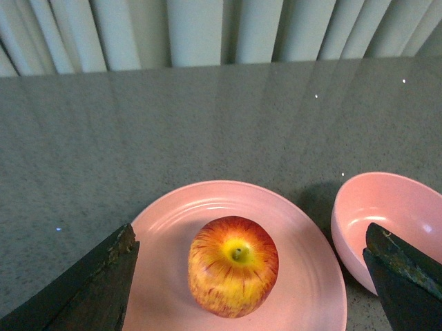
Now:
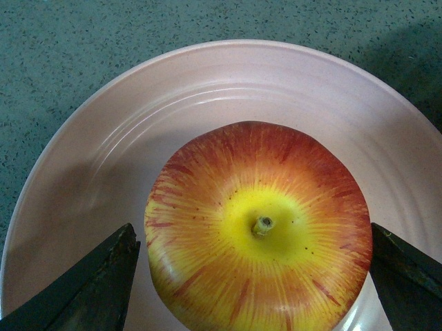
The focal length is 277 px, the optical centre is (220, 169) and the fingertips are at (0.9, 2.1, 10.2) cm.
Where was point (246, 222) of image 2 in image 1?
[231, 251]
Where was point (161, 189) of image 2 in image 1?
[201, 235]
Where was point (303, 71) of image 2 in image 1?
[263, 199]
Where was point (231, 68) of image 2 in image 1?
[227, 193]
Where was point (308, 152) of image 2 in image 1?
[256, 228]
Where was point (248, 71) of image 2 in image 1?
[236, 196]
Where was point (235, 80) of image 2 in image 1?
[229, 199]
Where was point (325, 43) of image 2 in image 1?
[277, 186]
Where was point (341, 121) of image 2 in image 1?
[281, 225]
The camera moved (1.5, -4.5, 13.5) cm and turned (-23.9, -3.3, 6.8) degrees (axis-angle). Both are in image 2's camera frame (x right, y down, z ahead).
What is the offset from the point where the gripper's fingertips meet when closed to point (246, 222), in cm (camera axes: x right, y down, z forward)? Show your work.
In image 1: (231, 251)
Lens distortion: small
Corrected for the turn = (231, 251) rotated by (23.9, 3.3, -6.8) degrees = (249, 131)
Parallax in y = 131 - 222 = -91 px
Pixels from centre = 131 - 169 = -38 px
Depth = (focal length × move down - pixels from centre × move ahead) / parallax = (277 × (-4.5) - (-38) × 13.5) / (-91) = (-1246.5 - (-513)) / (-91) = -733.5 / (-91) = 8.1 cm
Right of the camera = (x - centre x) × depth / focal length = (246 - 220) × 8.1 / 277 = 0.8 cm
Down from the camera = (y - centre y) × depth / focal length = (222 - 169) × 8.1 / 277 = 1.5 cm
From the fingertips = (right, down, depth) - fingertips = (0.8, 1.5, 8.1) - (0.9, 2.1, 10.2) = (-0.1, -0.6, -2.1) cm
Would the fingertips close on that exact spot? maybe
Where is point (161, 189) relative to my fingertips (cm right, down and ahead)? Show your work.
In image 1: (201, 235)
Lens distortion: small
Corrected for the turn = (201, 235) rotated by (23.9, 3.3, -6.8) degrees = (218, 119)
Parallax in y = 119 - 189 = -70 px
Pixels from centre = 119 - 169 = -50 px
Depth = (focal length × move down - pixels from centre × move ahead) / parallax = (277 × (-4.5) - (-50) × 13.5) / (-70) = (-1246.5 - (-675)) / (-70) = -571.5 / (-70) = 8.2 cm
Right of the camera = (x - centre x) × depth / focal length = (161 - 220) × 8.2 / 277 = -1.7 cm
Down from the camera = (y - centre y) × depth / focal length = (189 - 169) × 8.2 / 277 = 0.6 cm
From the fingertips = (right, down, depth) - fingertips = (-1.7, 0.6, 8.2) - (0.9, 2.1, 10.2) = (-2.6, -1.5, -2.0) cm
Would the fingertips close on that exact spot? no
